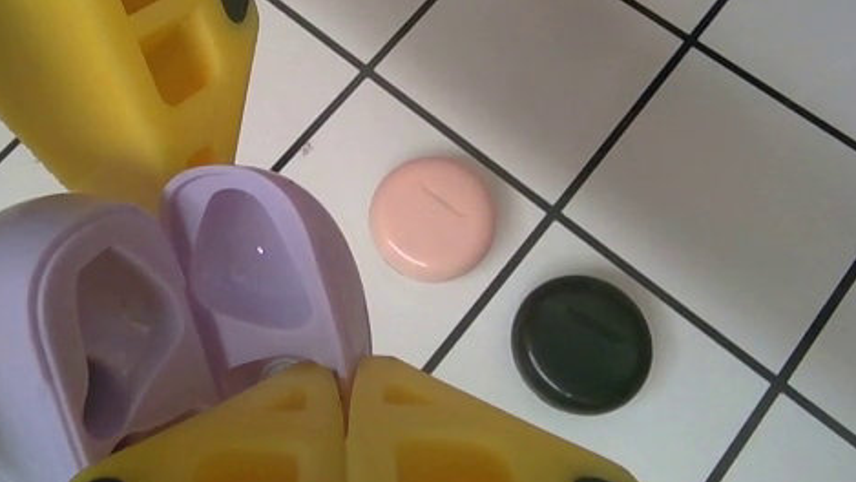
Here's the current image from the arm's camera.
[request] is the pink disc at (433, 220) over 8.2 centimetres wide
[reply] no
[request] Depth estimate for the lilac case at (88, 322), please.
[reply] Measured from the camera, the lilac case at (88, 322) is 8.0 centimetres away.
